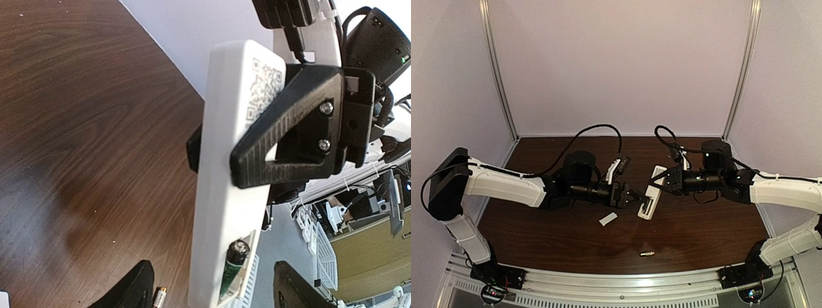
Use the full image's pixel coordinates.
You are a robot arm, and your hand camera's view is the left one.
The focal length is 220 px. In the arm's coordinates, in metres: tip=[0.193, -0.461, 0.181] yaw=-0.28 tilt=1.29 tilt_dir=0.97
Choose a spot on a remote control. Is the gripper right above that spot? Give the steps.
Remote control: pixel (216, 154)
Spot straight below the gripper: (212, 272)
Offset right in the image ≈ -0.032 m
Offset up in the image ≈ 0.035 m
Image right, in the arm's axes = (cos(yaw), sin(yaw)) = (cos(-0.28), sin(-0.28)) = (0.961, -0.276)
Image up, in the arm's axes = (-sin(yaw), cos(yaw)) = (0.276, 0.961)
Move = offset right · image right + offset up · image up = -0.032 · (0.961, -0.276) + 0.035 · (0.276, 0.961) = (-0.021, 0.042) m
New position = tip + move = (0.193, -0.461) + (-0.021, 0.042) = (0.172, -0.419) m
Distance to move = √((-0.021)² + 0.042²) = 0.047 m
Lined up (within 0.02 m)? 0.047 ≥ 0.02, so no
